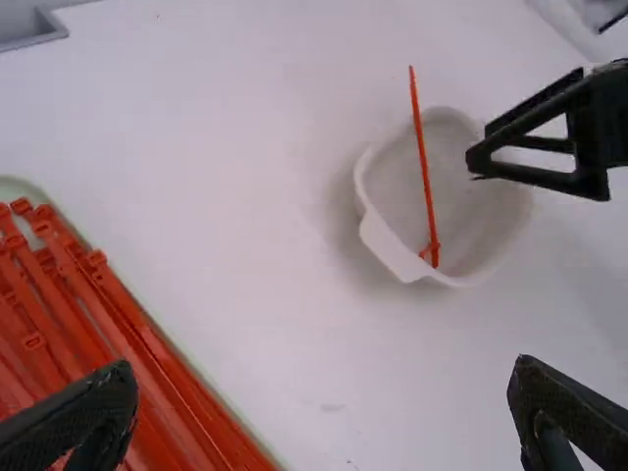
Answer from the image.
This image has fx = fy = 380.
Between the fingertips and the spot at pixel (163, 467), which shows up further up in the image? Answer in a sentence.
In the image, the fingertips appear further up.
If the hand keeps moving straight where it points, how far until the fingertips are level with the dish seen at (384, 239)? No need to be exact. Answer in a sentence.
To be level with the dish seen at (384, 239), the gripper must still advance 7 in.
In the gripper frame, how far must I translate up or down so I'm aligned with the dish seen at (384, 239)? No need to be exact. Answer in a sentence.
The gripper's vertical error to the dish seen at (384, 239), expressed in its own frame, is 2 in down.
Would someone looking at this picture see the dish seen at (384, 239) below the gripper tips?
No.
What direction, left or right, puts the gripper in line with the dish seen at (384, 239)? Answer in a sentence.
Relative to my fingers, the dish seen at (384, 239) is on my right.
